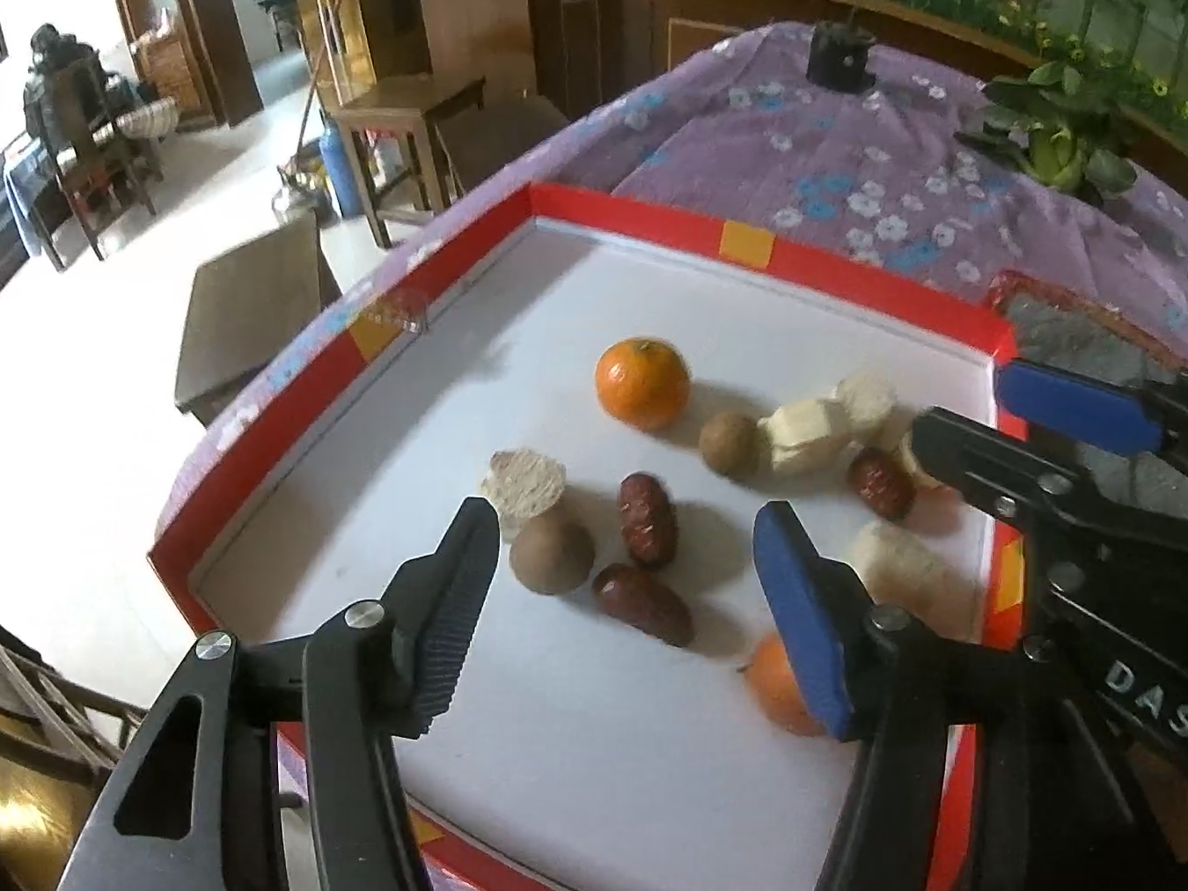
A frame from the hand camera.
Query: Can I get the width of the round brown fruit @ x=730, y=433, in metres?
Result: Just about 0.020 m.
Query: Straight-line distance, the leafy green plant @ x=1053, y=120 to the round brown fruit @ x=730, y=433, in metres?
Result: It's about 0.436 m.
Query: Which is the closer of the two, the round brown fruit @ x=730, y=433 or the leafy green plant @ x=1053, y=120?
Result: The round brown fruit is closer to the camera.
